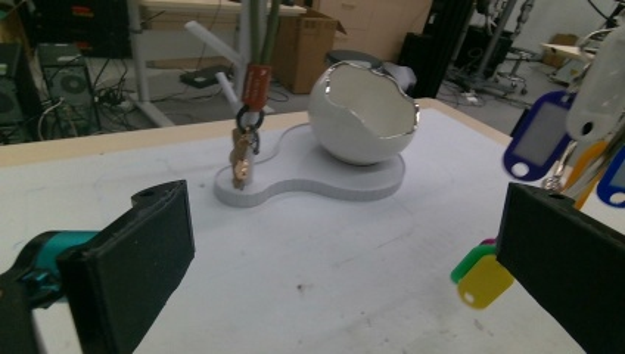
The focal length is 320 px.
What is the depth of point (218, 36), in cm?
185.3
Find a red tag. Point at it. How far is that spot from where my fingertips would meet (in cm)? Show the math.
Where the fingertips would meet: at (340, 198), depth ≈ 11.4 cm
Red tag: at (258, 71), depth ≈ 25.0 cm
Forward = object depth − fingertip depth = 25.0 − 11.4 = 13.6 cm
Right of the fingertips ≈ -5.2 cm
Down from the fingertips ≈ -9.0 cm
Straight-line distance = √(forward² + right² + down²) = √(13.6² + (-5.2)² + (-9.0)²) = 17.1 cm
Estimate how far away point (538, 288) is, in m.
0.079
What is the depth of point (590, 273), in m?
0.065
